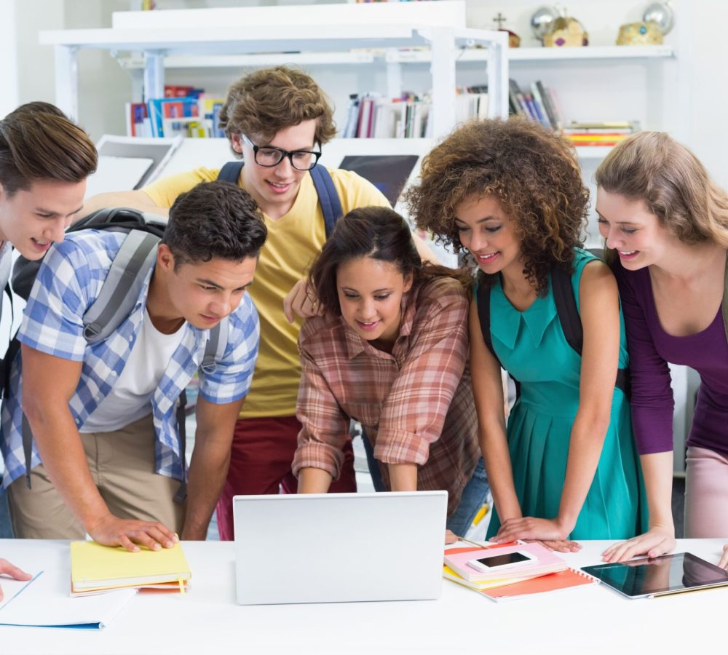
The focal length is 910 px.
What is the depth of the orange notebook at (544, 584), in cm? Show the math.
Endpoints: (484, 595), (587, 574)
Physical size ≈ 17.2 cm
Apparent size = √((587 - 484)² + (595 - 574)²) = 105 px
Depth = focal length × physical size / apparent size = 910 × 17.2 / 105 = 149.1 cm
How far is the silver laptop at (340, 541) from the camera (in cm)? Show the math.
Endpoints: (234, 552), (444, 545)
Physical size ≈ 32.6 cm
Apparent size = √((444 - 234)² + (552 - 545)²) = 210 px
Depth = focal length × physical size / apparent size = 910 × 32.6 / 210 = 141.3 cm
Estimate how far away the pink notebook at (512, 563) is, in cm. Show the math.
Endpoints: (450, 569), (558, 556)
Physical size ≈ 18.3 cm
Apparent size = √((558 - 450)² + (569 - 556)²) = 109 px
Depth = focal length × physical size / apparent size = 910 × 18.3 / 109 = 152.8 cm
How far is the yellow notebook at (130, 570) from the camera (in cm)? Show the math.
Endpoints: (70, 568), (188, 564)
Physical size ≈ 19.5 cm
Apparent size = √((188 - 70)² + (568 - 564)²) = 118 px
Depth = focal length × physical size / apparent size = 910 × 19.5 / 118 = 150.4 cm
